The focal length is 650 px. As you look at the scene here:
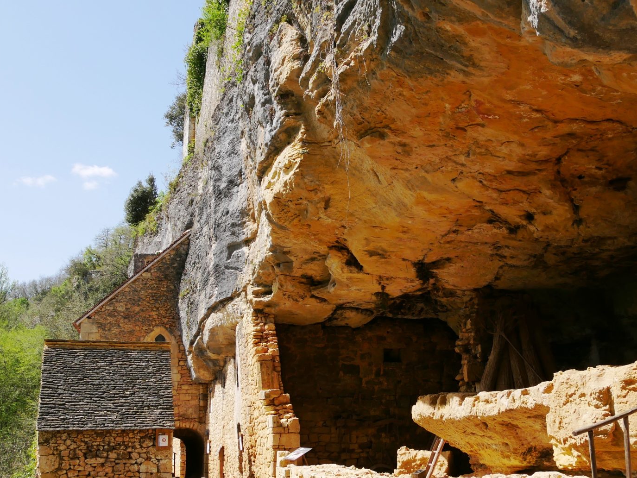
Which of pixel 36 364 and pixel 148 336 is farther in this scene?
pixel 36 364

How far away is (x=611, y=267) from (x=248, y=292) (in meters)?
6.10

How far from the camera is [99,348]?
14745 millimetres

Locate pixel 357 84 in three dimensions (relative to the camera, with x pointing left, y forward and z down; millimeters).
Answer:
(-384, 6325, -1496)

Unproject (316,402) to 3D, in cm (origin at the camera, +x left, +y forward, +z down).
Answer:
(3, 1253, 313)

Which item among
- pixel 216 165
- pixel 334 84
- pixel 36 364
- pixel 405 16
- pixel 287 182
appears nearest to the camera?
pixel 405 16

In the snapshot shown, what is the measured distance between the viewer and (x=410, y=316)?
1242 centimetres

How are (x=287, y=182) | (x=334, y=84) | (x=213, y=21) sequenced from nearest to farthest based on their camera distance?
1. (x=334, y=84)
2. (x=287, y=182)
3. (x=213, y=21)

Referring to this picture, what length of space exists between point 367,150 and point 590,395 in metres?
3.35

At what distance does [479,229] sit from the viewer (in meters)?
8.33

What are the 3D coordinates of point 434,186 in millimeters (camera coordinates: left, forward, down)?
(-1329, 7391, -595)

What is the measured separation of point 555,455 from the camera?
261 inches

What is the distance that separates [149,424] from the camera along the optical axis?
12.5m

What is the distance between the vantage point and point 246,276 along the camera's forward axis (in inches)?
462

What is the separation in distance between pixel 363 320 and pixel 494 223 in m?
4.92

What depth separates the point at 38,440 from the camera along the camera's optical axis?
1192 cm

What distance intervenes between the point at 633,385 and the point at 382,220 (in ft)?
13.1

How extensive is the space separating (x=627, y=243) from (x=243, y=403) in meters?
7.64

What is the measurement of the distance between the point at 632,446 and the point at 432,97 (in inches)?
138

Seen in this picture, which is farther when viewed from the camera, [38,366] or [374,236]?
[38,366]

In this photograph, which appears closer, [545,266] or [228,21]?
[545,266]

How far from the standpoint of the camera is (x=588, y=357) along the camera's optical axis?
9.92m

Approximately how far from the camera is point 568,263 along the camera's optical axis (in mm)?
8817
